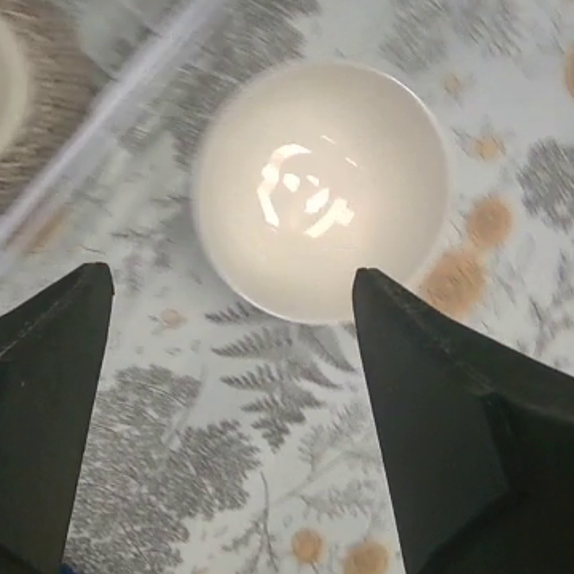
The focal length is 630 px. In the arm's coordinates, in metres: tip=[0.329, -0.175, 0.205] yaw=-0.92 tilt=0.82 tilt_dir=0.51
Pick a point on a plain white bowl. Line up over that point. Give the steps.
Plain white bowl: at (321, 174)
Going straight down, the gripper lands at: (193, 228)
Offset right in the picture ≈ 0.073 m
Offset up in the picture ≈ 0.022 m
Picture right, in the arm's axes = (cos(yaw), sin(yaw)) = (cos(-0.92), sin(-0.92)) = (0.606, -0.796)
Picture up, in the arm's axes = (-sin(yaw), cos(yaw)) = (0.796, 0.606)
Move = offset right × picture right + offset up × picture up = 0.073 × (0.606, -0.796) + 0.022 × (0.796, 0.606) = (0.062, -0.045) m
Target = tip + move = (0.329, -0.175) + (0.062, -0.045) = (0.391, -0.220) m
Length of the move = √(0.062² + (-0.045)²) = 0.077 m
Lined up to begin with (within 0.02 m)? 0.077 ≥ 0.02, so no
